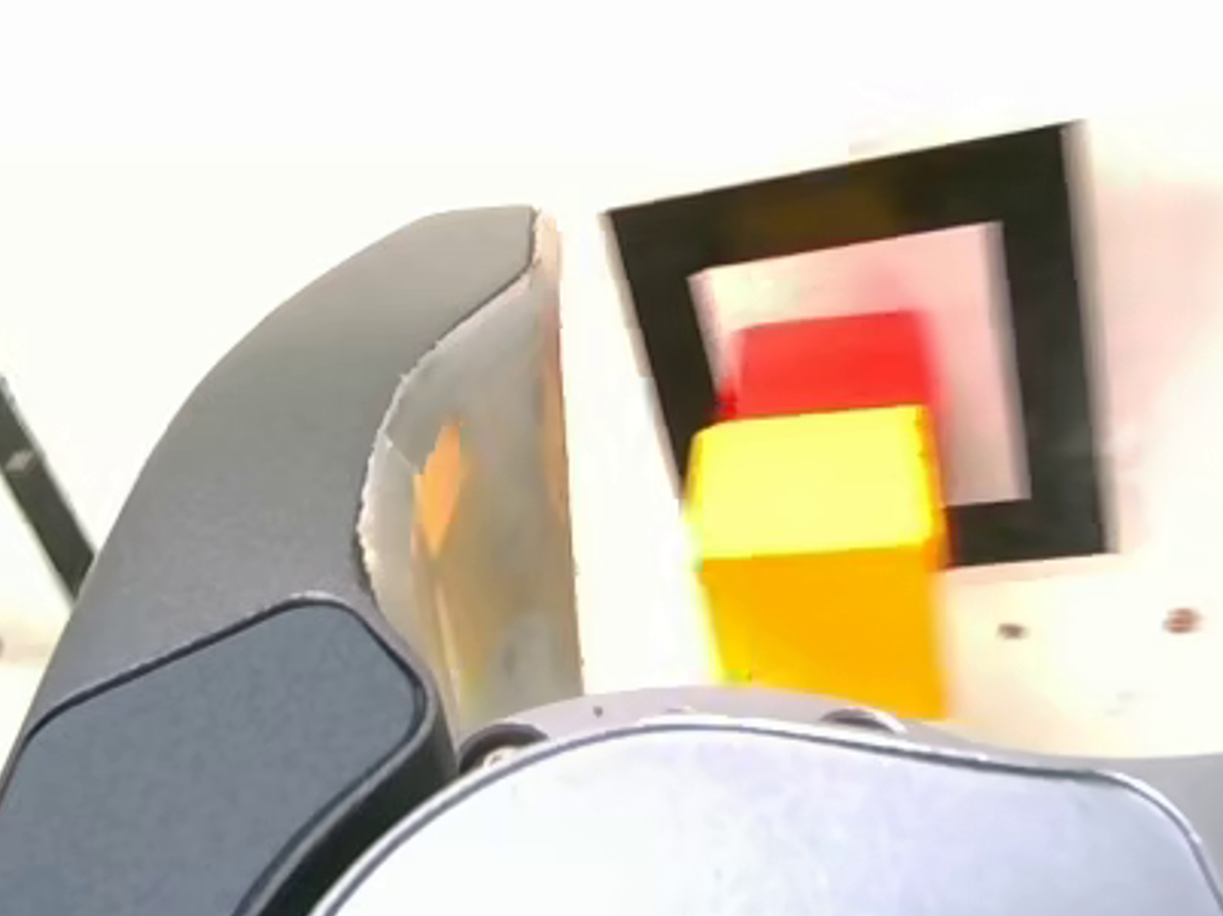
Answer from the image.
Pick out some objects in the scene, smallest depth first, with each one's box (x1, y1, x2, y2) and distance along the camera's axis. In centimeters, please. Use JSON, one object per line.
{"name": "yellow cube", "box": [688, 408, 946, 718], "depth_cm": 19.6}
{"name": "red cube", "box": [718, 310, 937, 420], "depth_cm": 24.5}

